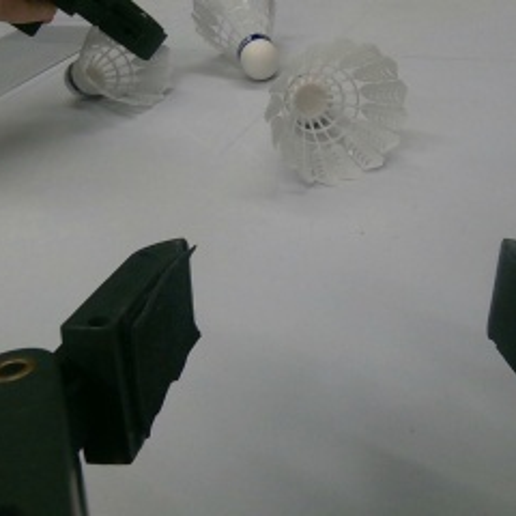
[request] Let's figure out how wide the white plastic shuttlecock near column 334, row 112 is. [centimetres] Number only.
[reply] 6.4
